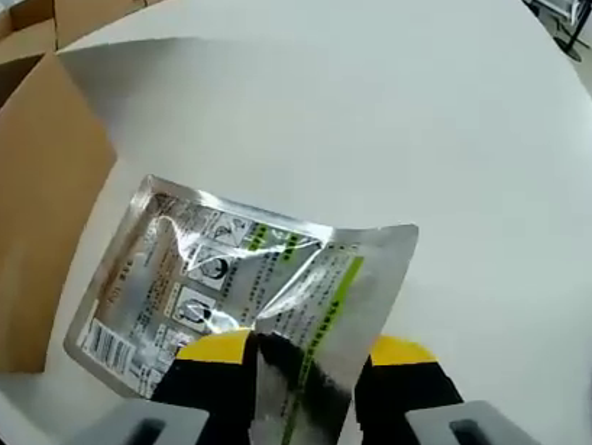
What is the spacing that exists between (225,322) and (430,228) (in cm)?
11.7

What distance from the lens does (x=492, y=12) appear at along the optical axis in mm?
289

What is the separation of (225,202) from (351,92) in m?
0.118

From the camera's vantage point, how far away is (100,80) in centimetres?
21.6

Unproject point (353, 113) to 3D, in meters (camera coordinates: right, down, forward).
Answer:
(0.039, -0.072, 0.191)

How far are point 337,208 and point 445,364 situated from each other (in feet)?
0.329

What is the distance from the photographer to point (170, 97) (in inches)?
7.87

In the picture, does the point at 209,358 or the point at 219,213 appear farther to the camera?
the point at 219,213

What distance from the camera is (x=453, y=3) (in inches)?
11.22

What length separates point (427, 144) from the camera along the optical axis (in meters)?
0.181

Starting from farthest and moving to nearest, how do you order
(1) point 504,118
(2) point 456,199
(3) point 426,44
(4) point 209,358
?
(3) point 426,44, (1) point 504,118, (2) point 456,199, (4) point 209,358

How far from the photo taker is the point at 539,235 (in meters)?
0.153

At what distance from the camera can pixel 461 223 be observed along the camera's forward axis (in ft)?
0.518

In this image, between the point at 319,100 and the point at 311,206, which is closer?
the point at 311,206

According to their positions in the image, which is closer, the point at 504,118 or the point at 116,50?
the point at 504,118

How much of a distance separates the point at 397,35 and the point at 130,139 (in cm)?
24.7

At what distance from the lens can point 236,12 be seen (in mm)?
255

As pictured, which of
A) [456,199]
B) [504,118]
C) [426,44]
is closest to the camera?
[456,199]

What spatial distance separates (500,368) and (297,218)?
0.459 ft

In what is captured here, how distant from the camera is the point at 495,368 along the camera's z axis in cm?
12.3

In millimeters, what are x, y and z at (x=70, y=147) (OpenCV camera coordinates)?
(-123, -38, 129)

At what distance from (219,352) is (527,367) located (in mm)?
162

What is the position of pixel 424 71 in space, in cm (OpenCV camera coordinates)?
(10.7, -12.2, 21.4)
